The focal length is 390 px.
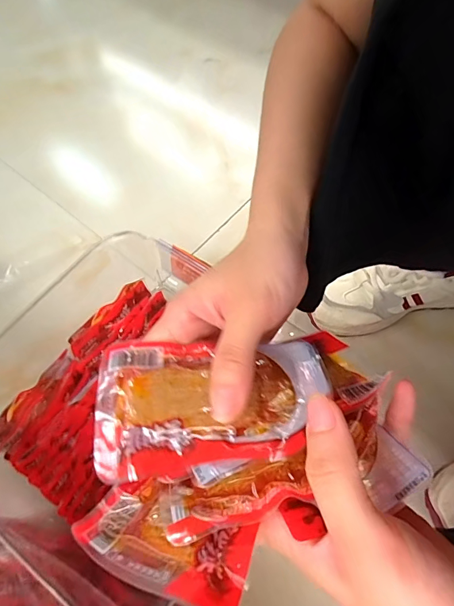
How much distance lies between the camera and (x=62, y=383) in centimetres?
40.7

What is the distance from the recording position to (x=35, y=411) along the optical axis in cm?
39.0

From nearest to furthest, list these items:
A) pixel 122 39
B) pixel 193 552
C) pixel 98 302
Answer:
1. pixel 193 552
2. pixel 98 302
3. pixel 122 39

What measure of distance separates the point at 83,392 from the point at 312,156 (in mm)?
319

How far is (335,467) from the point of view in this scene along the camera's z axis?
0.437 ft

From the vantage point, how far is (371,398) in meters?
0.195

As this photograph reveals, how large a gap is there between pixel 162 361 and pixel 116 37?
90.0 centimetres

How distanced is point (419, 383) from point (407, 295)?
0.369 ft

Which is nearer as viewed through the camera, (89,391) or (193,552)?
(193,552)

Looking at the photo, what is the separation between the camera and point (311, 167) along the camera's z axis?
0.256 m

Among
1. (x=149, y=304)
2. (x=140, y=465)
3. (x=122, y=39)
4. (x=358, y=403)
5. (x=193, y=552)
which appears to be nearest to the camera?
(x=193, y=552)

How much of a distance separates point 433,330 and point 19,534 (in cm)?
50.6

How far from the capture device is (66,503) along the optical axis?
354 millimetres

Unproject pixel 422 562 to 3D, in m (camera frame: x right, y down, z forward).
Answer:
(0.064, 0.085, 0.127)

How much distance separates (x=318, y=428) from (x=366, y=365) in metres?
0.355

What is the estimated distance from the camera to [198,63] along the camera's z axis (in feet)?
2.456

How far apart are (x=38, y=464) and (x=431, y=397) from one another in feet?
1.449

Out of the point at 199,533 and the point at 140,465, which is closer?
the point at 199,533

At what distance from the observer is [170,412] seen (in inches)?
7.14

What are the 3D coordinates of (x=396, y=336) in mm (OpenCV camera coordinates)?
(220, 44, 504)

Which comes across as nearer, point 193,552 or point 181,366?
point 193,552

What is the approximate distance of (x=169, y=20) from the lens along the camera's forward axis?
871mm

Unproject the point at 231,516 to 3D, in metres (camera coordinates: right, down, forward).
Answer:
(0.002, 0.085, 0.153)
